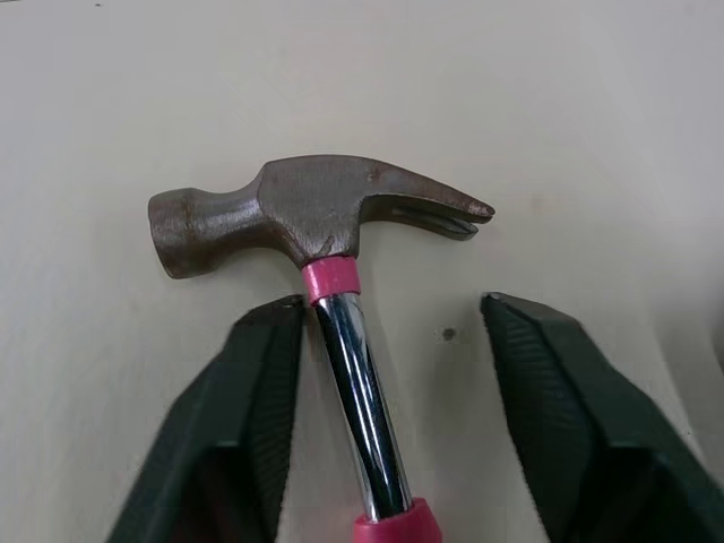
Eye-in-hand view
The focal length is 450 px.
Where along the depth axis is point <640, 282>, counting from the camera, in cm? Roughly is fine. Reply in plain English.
The estimated depth of point <640, 282> from the camera is 11 cm.

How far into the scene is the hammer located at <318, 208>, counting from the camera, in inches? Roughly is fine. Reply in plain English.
The distance from the camera to the hammer located at <318, 208> is 4 in.

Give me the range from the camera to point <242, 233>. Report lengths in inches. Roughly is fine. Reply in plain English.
The distance from the camera to point <242, 233> is 4 in.

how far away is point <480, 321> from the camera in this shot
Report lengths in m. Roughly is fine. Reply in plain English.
Point <480, 321> has a depth from the camera of 0.11 m.

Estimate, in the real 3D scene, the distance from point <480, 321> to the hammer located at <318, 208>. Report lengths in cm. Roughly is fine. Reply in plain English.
A string stretched from point <480, 321> to the hammer located at <318, 208> would measure 5 cm.

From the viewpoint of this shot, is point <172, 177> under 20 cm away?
Yes

